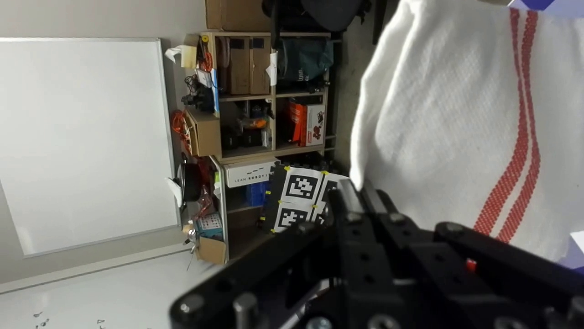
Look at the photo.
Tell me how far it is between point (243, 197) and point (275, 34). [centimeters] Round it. Close to 120 centimeters.
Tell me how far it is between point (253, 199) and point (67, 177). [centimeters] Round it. Close to 119 centimeters.
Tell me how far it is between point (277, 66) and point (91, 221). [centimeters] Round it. Close to 164 centimeters.
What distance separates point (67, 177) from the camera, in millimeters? 2127 millimeters.
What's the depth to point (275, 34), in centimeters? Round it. Maybe 149 centimeters.
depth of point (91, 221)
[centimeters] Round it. It's about 230 centimeters away.
